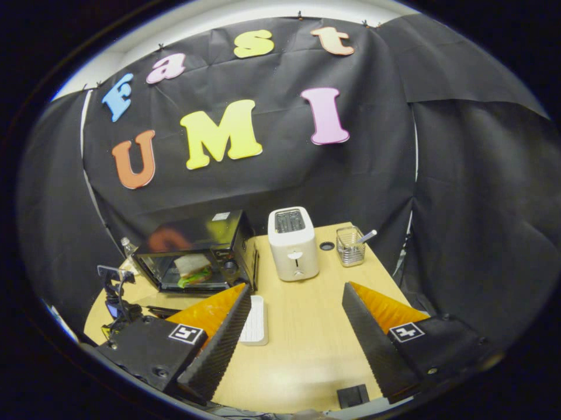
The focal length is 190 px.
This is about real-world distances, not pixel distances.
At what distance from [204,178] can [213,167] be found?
0.069 m

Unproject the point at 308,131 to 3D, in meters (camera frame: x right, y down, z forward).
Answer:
(0.111, -0.369, 0.708)

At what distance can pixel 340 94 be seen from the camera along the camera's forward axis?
0.640m

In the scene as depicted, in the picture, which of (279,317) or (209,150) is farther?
(209,150)

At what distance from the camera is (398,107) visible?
644mm

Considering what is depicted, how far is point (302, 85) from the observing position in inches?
25.36

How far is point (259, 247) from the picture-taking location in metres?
0.678

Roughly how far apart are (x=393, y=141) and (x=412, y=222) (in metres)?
0.508

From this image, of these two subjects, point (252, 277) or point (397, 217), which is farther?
point (397, 217)

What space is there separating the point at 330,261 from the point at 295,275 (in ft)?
0.428

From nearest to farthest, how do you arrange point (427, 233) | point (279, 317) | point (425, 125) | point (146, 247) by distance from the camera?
point (279, 317) → point (146, 247) → point (425, 125) → point (427, 233)

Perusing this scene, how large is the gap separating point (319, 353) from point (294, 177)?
697 mm

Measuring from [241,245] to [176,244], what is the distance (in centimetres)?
17.6

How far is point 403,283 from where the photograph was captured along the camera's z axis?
3.084 feet

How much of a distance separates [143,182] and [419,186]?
139.3cm

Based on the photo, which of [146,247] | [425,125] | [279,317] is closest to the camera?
[279,317]

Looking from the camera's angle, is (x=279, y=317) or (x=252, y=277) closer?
(x=279, y=317)

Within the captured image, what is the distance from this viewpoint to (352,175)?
0.770 m

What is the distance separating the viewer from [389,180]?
2.528 ft

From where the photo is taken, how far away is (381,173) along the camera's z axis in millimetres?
764

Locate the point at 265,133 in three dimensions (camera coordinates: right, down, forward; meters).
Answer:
(-0.067, -0.359, 0.720)

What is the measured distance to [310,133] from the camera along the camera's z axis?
27.93 inches

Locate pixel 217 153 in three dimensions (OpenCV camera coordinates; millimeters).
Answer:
(-276, -277, 748)
